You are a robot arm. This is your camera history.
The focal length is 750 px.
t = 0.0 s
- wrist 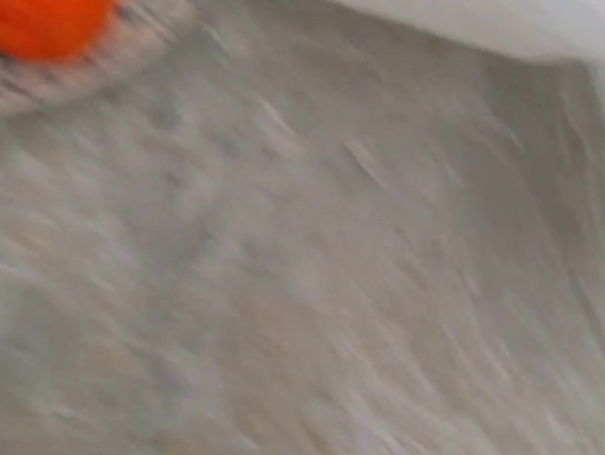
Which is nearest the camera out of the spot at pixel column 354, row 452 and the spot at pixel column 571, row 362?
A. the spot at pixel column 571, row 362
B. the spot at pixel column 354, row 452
B
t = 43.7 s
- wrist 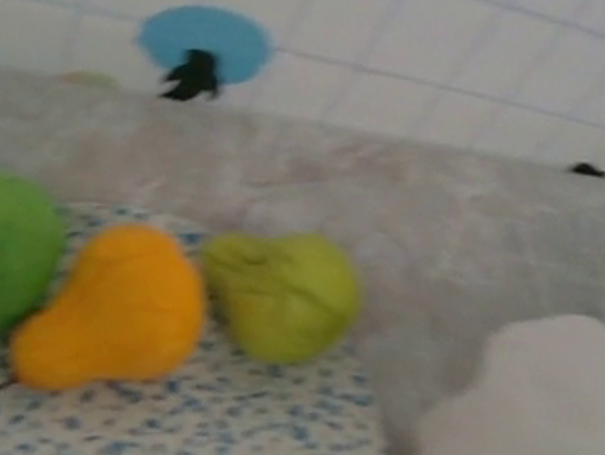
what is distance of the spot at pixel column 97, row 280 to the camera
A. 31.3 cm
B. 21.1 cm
A
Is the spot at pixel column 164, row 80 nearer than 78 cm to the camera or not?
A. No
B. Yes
B
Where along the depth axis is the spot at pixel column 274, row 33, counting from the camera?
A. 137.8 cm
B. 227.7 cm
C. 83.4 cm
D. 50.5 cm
D
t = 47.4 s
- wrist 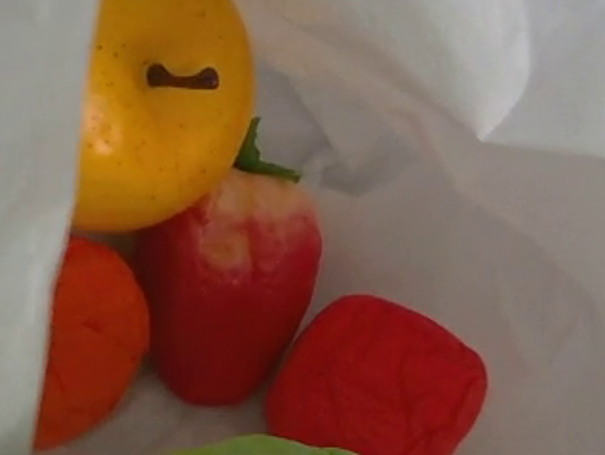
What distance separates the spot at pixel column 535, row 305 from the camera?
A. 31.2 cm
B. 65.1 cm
A
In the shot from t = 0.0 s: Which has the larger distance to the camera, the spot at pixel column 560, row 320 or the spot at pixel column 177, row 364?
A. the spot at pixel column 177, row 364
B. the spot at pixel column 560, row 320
B
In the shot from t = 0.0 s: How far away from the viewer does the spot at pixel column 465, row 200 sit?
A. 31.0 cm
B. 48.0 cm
A
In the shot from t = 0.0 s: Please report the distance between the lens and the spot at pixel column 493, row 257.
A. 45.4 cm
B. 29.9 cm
B
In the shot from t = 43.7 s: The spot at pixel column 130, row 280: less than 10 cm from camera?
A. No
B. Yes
A
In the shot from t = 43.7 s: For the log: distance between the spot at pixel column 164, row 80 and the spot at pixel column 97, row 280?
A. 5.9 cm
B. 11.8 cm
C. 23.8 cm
C
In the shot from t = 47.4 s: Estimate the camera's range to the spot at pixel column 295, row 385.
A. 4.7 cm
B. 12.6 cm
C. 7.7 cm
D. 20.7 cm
D
